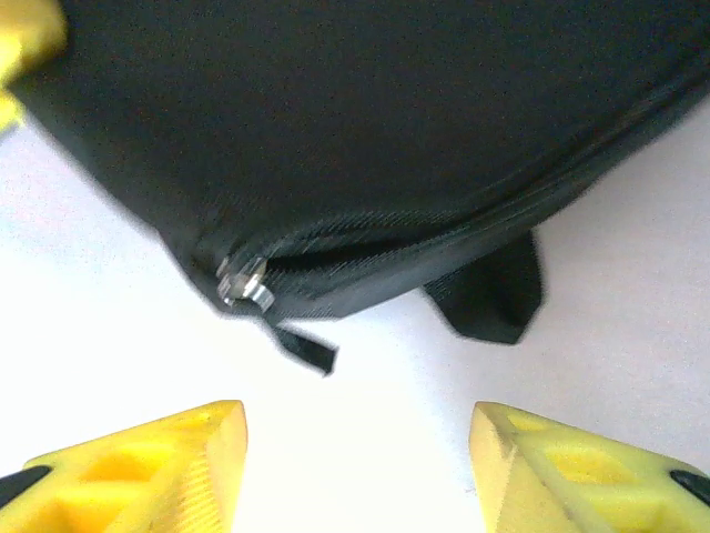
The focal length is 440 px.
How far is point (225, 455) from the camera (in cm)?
8.1
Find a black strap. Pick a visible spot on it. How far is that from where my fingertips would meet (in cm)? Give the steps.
Where the fingertips would meet: pixel (359, 422), depth: about 9.4 cm
Black strap: pixel (489, 300), depth: about 17.4 cm
Forward = object depth - fingertip depth = 17.4 - 9.4 = 8.0 cm
Right of the fingertips: about 5.3 cm
Down from the fingertips: about -2.0 cm
Straight-line distance = sqrt(forward^2 + right^2 + down^2) = sqrt(8.0^2 + 5.3^2 + (-2.0)^2) = 9.8 cm
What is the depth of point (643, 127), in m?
0.12
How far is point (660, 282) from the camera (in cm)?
15.7
